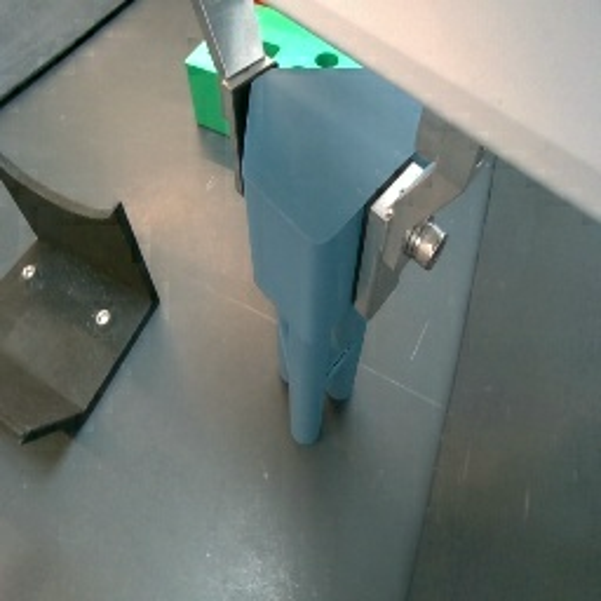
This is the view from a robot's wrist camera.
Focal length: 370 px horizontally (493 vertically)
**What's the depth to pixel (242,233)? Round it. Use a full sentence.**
The distance from the camera to pixel (242,233) is 31 centimeters.

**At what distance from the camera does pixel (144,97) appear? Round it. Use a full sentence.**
The range from the camera to pixel (144,97) is 40 centimeters.

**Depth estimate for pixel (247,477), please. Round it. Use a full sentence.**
Pixel (247,477) lies at roughly 22 centimeters from the camera.

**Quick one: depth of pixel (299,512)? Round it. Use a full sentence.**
From where the picture was taken, pixel (299,512) is about 21 centimeters away.

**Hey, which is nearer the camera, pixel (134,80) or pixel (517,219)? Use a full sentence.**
Of pixel (517,219) and pixel (134,80), the one nearer the lens is pixel (517,219).

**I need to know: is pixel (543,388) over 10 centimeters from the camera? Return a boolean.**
True

